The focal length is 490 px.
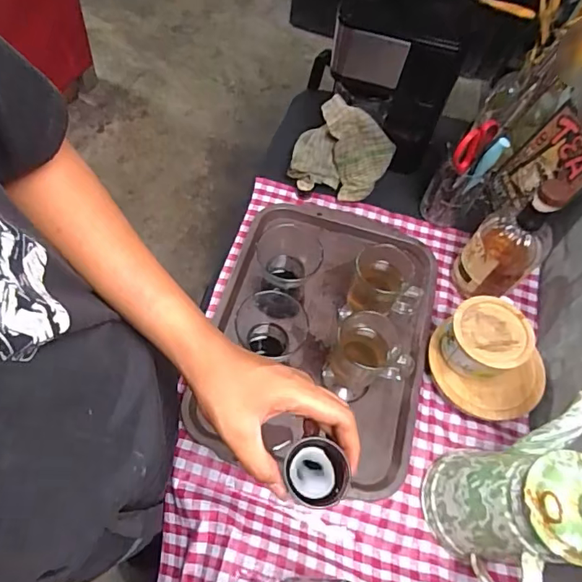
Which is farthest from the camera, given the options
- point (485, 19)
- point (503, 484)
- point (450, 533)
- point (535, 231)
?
point (485, 19)

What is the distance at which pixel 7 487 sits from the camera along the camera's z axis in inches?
9.70

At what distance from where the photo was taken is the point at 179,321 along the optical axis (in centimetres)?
36.9

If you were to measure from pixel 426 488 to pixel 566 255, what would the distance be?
429 mm

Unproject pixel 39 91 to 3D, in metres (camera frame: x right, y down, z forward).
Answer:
(-0.158, -0.125, 0.293)

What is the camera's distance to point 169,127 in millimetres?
1926

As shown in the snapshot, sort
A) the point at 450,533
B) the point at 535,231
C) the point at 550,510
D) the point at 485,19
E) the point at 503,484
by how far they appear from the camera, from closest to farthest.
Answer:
the point at 550,510, the point at 503,484, the point at 450,533, the point at 535,231, the point at 485,19

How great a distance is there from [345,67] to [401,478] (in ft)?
2.023

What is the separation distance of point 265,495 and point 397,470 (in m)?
0.170

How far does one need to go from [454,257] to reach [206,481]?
534mm

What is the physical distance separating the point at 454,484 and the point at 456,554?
4.32 inches

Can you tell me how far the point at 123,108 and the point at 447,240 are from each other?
5.113 feet

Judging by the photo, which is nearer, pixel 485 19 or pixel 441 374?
pixel 441 374

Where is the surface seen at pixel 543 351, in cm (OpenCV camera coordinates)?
(36.3, 8.7, 75.5)

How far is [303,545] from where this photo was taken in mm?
603

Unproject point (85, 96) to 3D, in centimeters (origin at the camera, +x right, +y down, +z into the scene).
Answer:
(-83.8, -79.0, 191.7)

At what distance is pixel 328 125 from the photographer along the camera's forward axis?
32.72 inches

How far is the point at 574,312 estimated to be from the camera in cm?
71.2

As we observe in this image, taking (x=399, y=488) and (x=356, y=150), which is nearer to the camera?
(x=399, y=488)

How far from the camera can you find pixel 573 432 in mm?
542

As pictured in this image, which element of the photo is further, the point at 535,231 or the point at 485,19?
the point at 485,19

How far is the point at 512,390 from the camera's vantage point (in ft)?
2.284

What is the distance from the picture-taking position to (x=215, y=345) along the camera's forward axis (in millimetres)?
373
